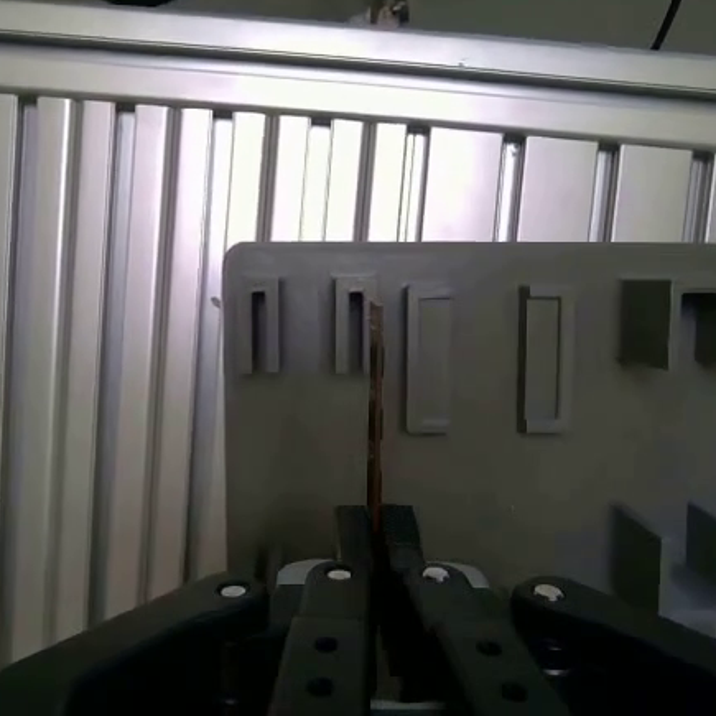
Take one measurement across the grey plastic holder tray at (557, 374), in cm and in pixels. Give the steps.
True size ≈ 14.0 cm
Opposite edges: (498, 244), (498, 583)
Apparent size = 583 − 244 = 339 px
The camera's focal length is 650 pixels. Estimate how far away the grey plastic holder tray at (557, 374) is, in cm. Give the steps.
Depth = focal length × true size / apparent size = 650 × 14.0 / 339 = 26.8 cm
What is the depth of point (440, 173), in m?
0.265
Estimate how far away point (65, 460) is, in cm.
27.2
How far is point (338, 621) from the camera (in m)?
0.099
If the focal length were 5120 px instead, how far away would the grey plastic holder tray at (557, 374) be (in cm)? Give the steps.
Depth = focal length × true size / apparent size = 5120 × 14.0 / 339 = 211.4 cm
